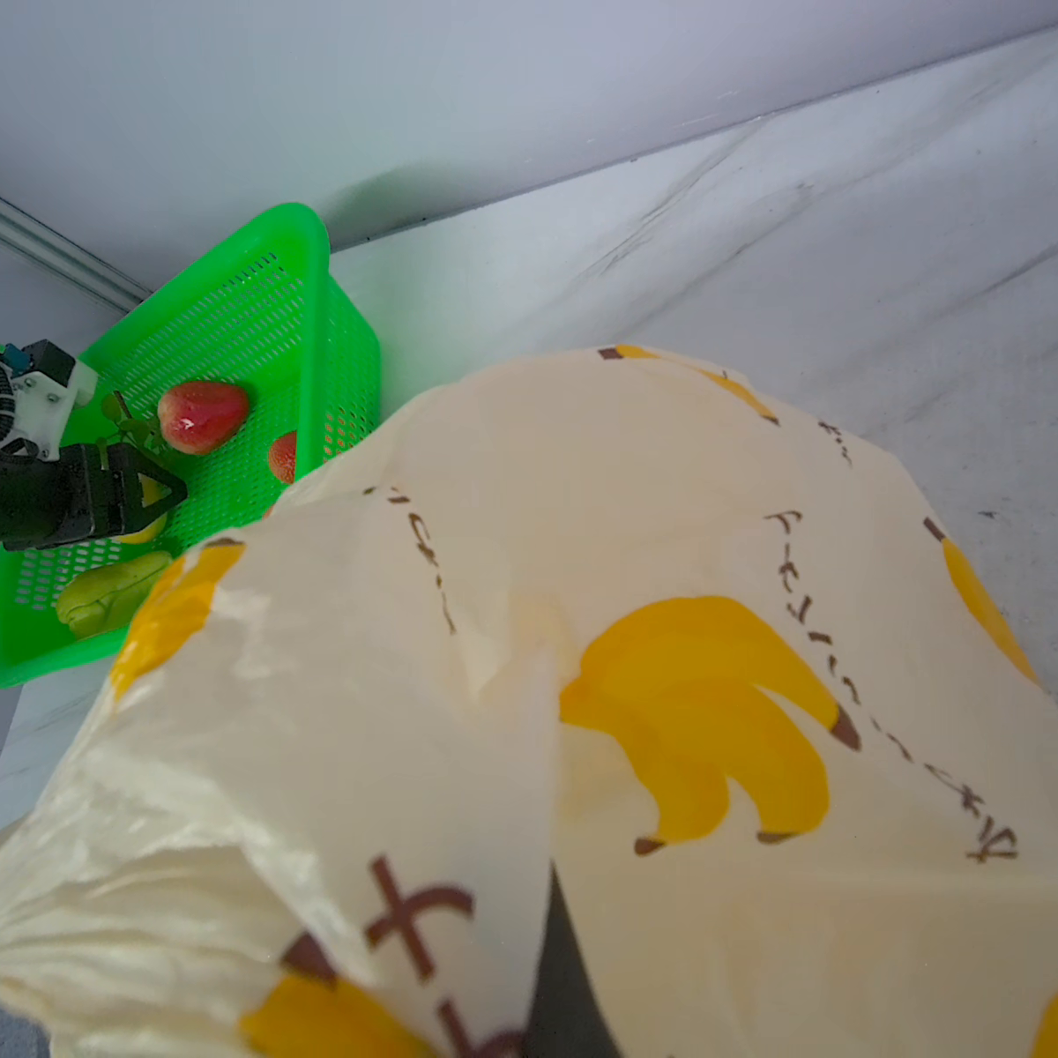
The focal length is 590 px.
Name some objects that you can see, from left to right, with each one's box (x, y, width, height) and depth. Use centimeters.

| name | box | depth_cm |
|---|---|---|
| yellow-green fruit | [56, 552, 116, 86] | 46.9 |
| red apple | [157, 381, 93, 75] | 49.1 |
| red apple | [268, 432, 28, 53] | 41.5 |

